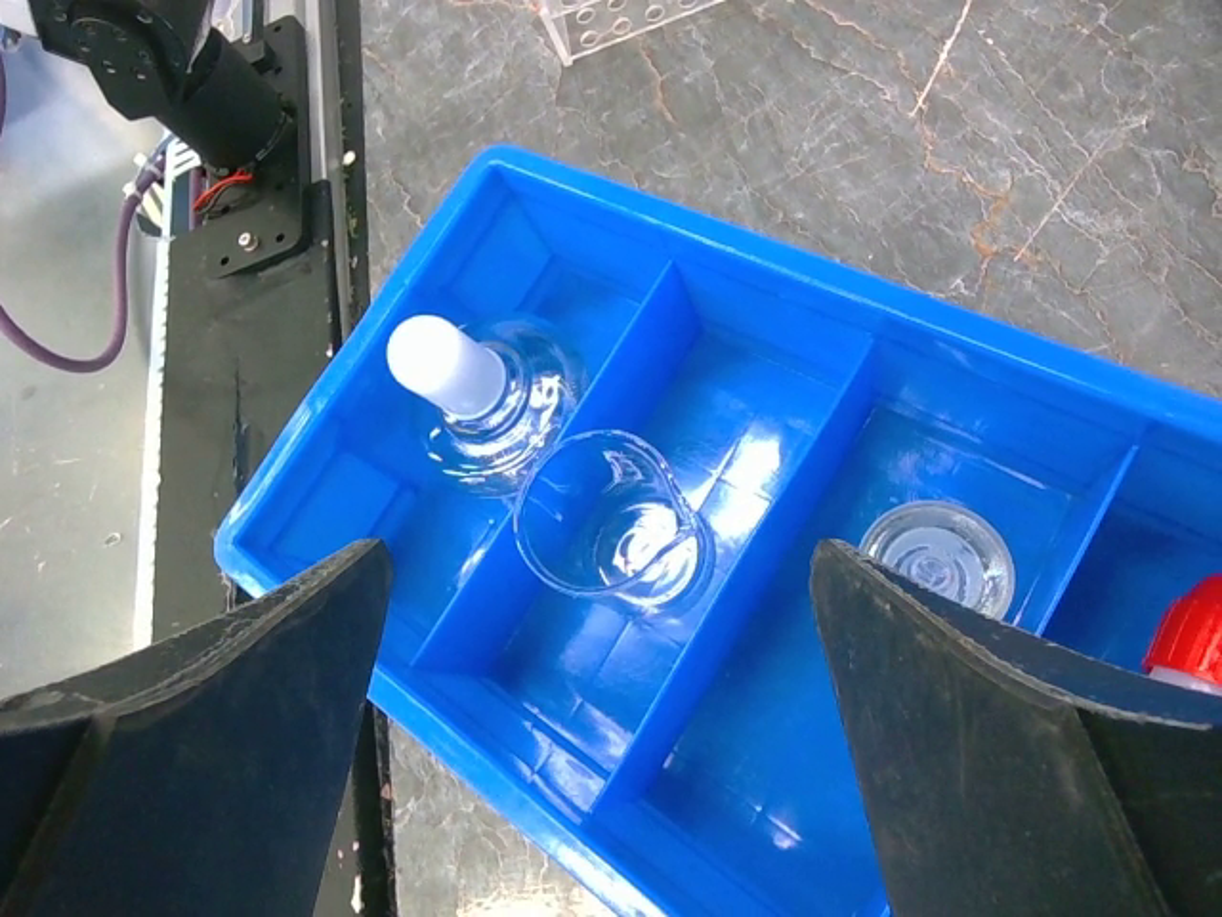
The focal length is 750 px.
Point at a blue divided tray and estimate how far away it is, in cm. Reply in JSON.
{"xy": [663, 749], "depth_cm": 27.3}
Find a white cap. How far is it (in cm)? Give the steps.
Pixel: (440, 363)
Edges: (393, 331), (498, 401)
Size in the image = sqrt((498 - 393)**2 + (401 - 331)**2) = 126 px
Actual size ~ 4.6 cm
Distance from the camera = focal length * actual size / size in the image = 750 * 4.6 / 126 = 27.4 cm
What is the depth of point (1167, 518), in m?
0.244
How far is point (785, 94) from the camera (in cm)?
36.9
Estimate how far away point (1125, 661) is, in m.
0.246
